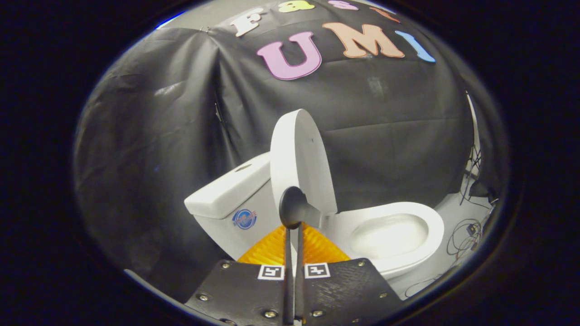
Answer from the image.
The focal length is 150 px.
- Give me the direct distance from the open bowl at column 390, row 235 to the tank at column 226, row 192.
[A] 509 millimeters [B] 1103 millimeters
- A
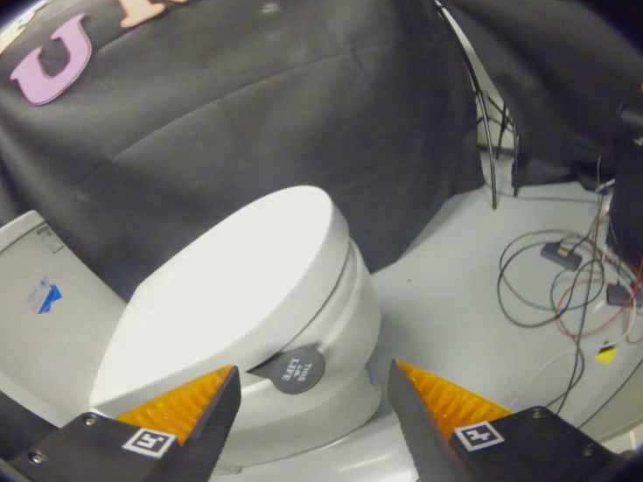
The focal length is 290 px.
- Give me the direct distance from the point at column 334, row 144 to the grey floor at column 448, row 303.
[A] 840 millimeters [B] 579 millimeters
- B
